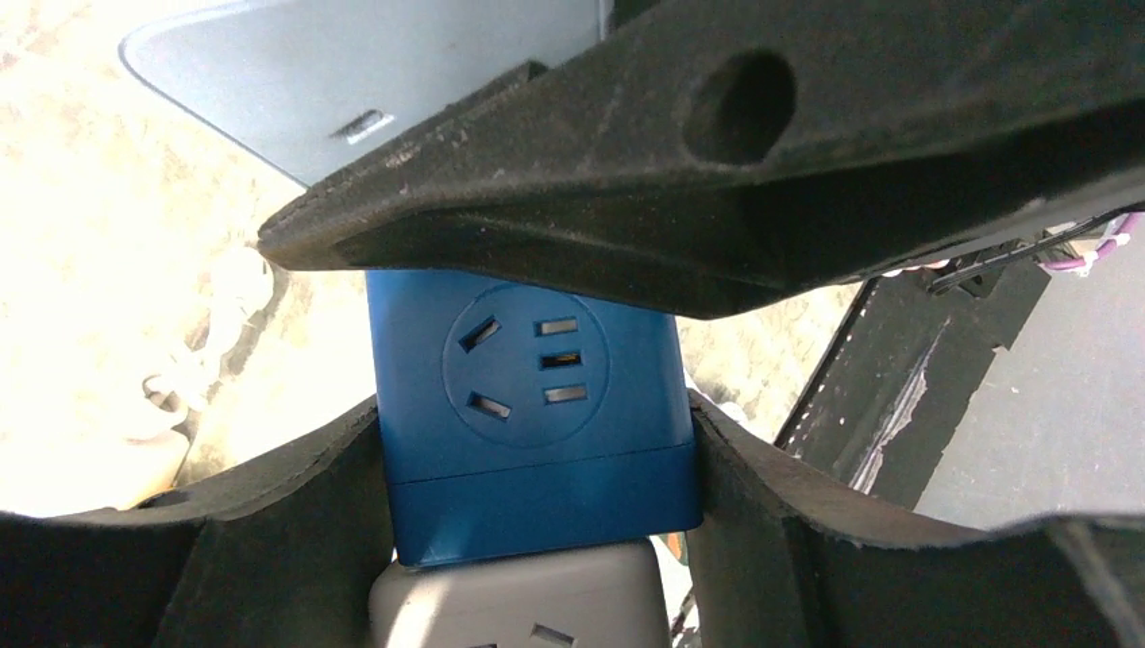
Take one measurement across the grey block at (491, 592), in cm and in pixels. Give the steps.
Physical size ~ 5.3 cm
Edge pixels: (371, 592), (662, 592)
Size in pixels = 662 - 371 = 291 px
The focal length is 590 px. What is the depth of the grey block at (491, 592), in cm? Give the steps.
Distance = focal length * physical size / size in pixels = 590 * 5.3 / 291 = 10.7 cm
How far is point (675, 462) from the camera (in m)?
0.107
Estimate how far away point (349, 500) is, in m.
0.097
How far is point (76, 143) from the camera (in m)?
0.314
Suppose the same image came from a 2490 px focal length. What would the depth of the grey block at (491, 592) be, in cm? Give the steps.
Distance = focal length * physical size / size in pixels = 2490 * 5.3 / 291 = 45.4 cm
